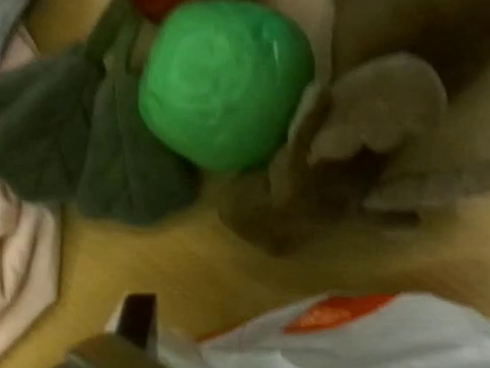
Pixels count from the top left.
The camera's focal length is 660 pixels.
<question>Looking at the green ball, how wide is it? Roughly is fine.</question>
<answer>About 3 in.</answer>
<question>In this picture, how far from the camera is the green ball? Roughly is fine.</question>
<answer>About 11 in.</answer>
